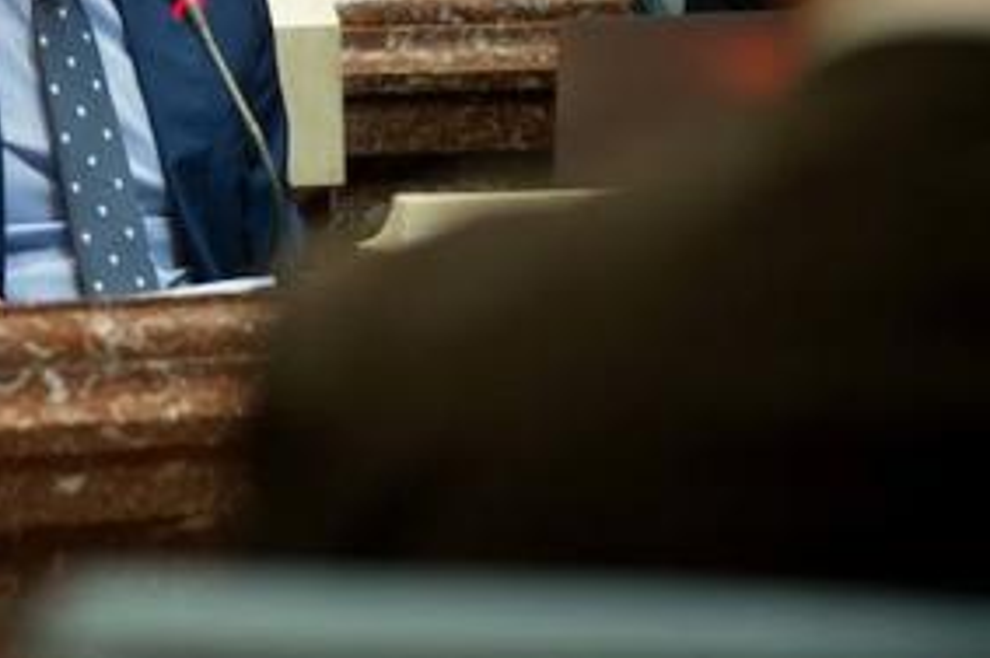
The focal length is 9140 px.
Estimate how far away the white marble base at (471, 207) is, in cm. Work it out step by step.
Edges: (362, 248), (586, 189)
Real size: about 14.2 cm
Size in pixels = sqrt((586 - 362)^2 + (248 - 189)^2) = 232 px
Distance from the camera = focal length * real size / size in pixels = 9140 * 14.2 / 232 = 559.4 cm
